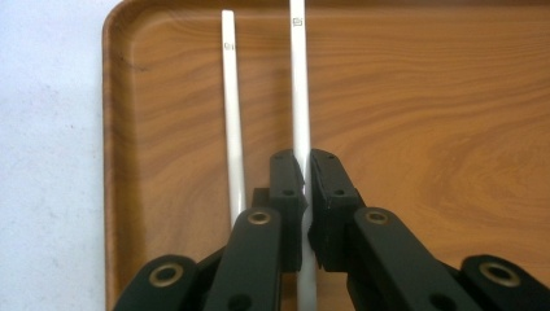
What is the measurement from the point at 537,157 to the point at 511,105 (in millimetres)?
36

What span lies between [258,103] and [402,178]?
77 mm

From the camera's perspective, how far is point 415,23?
19.3cm

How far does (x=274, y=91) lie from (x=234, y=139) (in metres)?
0.037

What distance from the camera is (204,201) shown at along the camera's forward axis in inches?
4.31

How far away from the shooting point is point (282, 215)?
0.075 metres

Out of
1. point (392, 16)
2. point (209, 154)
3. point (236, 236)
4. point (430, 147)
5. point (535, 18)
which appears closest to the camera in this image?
point (236, 236)

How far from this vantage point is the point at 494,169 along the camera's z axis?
0.145 metres

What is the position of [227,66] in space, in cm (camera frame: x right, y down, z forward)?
(-2.3, -4.4, 13.9)

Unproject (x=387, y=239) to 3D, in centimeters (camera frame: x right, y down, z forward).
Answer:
(2.5, 1.8, 6.2)

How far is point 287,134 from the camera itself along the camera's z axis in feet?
0.430

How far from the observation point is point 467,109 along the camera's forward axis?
163mm

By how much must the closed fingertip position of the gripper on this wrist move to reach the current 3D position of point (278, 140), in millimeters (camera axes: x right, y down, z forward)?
(-8, -14, 15)

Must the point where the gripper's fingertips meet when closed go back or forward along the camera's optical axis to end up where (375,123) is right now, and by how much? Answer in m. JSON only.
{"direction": "forward", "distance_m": 0.031}

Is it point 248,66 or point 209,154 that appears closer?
point 209,154

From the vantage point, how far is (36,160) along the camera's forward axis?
10.8cm

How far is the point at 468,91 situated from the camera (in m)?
0.170

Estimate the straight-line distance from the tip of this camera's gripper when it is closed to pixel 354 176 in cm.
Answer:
3.0

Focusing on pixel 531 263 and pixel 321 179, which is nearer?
pixel 321 179

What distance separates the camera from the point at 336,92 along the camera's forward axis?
149mm

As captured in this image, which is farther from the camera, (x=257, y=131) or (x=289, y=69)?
(x=289, y=69)

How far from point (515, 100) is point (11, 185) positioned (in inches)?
10.31

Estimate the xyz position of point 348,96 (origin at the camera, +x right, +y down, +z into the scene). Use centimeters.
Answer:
(3.9, -3.1, 14.9)

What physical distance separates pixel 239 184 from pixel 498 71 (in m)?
0.191

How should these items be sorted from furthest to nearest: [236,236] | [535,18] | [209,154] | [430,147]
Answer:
[535,18] > [430,147] > [209,154] > [236,236]

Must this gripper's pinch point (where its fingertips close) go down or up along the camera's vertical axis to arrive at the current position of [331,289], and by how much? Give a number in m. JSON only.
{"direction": "down", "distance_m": 0.038}
